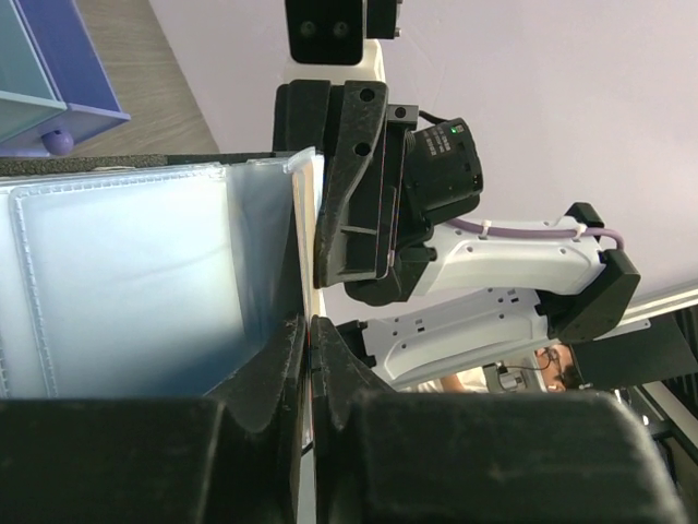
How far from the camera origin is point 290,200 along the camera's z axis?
0.440 feet

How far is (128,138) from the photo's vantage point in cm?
47.6

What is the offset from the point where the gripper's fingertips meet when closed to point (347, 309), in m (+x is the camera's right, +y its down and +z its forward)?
(0.010, 0.070, 0.737)

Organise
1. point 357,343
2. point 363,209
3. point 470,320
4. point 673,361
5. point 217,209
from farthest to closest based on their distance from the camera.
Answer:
point 673,361 > point 357,343 > point 470,320 > point 363,209 > point 217,209

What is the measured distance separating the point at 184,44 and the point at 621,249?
0.644m

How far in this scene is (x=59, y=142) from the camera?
0.308 meters

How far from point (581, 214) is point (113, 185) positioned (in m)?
0.462

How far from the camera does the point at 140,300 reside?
4.42 inches

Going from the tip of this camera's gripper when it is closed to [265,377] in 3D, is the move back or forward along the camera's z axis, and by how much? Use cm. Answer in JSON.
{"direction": "back", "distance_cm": 6.0}

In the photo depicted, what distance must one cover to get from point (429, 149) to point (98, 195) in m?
0.254

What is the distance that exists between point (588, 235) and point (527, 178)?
348 mm

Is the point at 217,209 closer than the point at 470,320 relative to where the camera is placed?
Yes

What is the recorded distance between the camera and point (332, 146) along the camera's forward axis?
23.1cm

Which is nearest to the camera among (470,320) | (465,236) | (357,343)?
(465,236)

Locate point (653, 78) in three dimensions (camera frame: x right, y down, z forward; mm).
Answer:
(453, -274, 732)

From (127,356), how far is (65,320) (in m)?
0.017

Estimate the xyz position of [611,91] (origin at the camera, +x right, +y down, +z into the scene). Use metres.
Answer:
(0.395, -0.258, 0.738)

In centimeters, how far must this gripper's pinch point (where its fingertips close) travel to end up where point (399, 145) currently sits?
15.4

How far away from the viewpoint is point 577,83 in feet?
2.405

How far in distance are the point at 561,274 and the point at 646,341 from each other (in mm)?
673

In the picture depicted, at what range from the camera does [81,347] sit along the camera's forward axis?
0.345ft

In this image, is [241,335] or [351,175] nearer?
[241,335]

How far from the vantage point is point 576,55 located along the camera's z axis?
718 millimetres

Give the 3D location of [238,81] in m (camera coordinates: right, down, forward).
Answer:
(-0.173, -0.280, 0.719)

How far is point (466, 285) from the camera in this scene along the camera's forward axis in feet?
1.417

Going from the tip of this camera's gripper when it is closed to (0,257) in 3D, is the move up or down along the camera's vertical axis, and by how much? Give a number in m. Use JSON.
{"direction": "up", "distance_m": 0.020}

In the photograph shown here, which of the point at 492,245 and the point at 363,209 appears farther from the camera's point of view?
the point at 492,245
